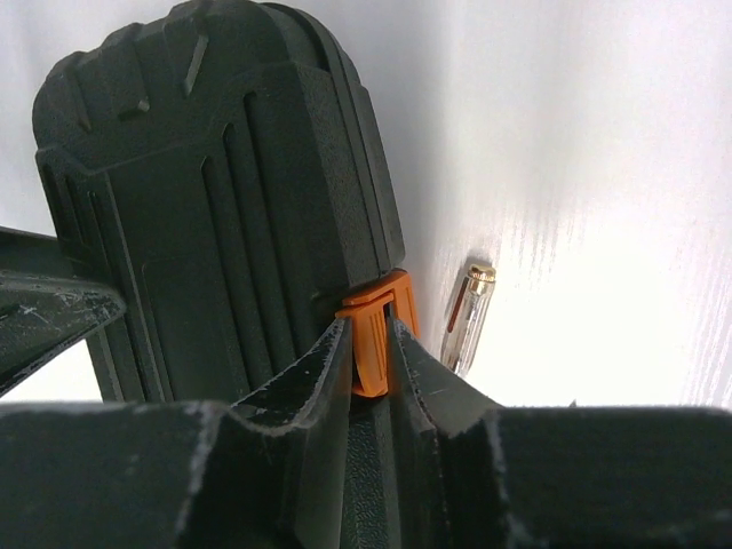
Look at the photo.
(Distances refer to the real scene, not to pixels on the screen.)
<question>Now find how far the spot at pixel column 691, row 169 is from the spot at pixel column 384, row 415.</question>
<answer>7.1 in</answer>
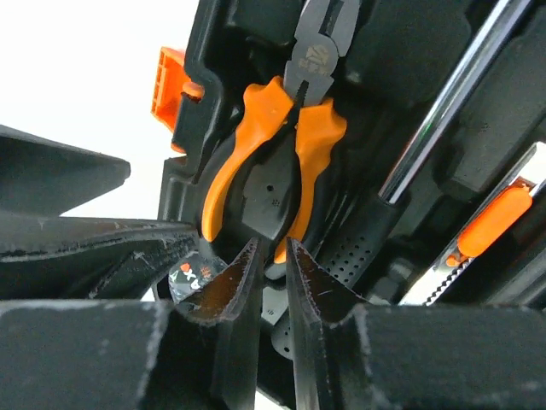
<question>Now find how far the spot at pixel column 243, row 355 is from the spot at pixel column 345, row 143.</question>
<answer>3.7 in</answer>
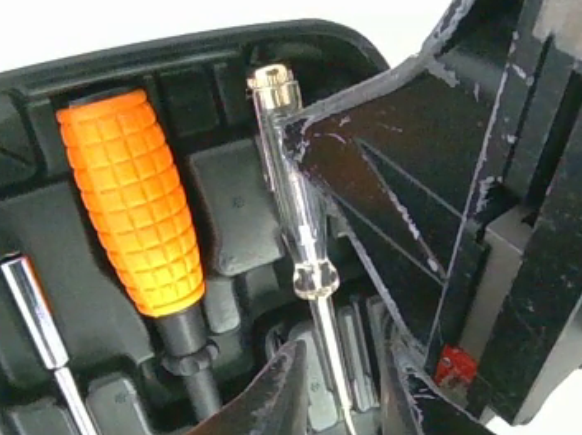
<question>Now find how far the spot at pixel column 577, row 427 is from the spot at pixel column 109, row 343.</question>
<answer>9.7 in</answer>
